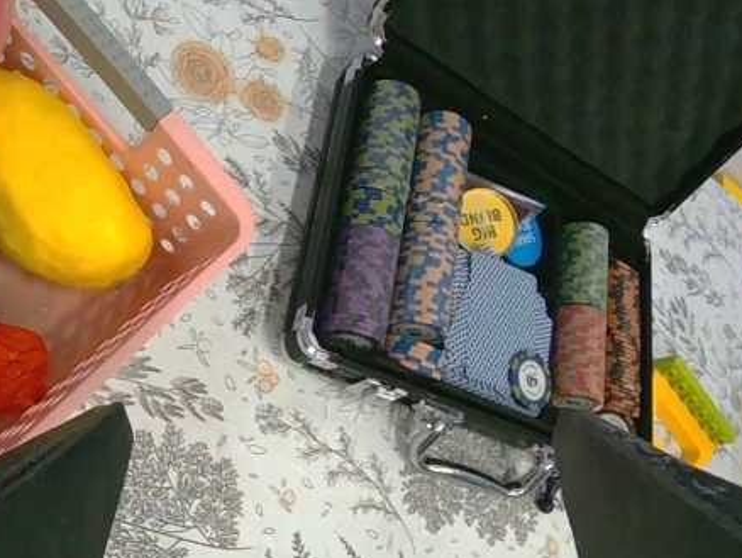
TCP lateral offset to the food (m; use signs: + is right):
-0.132
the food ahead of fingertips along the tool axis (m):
0.164
